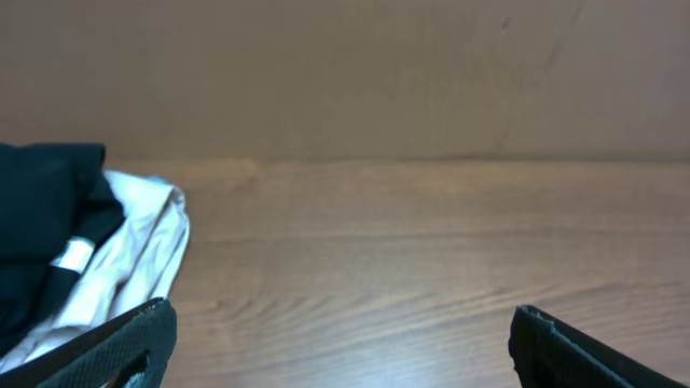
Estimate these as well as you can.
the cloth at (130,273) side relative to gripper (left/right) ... Left.
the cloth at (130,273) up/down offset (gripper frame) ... Down by 6.7 inches.
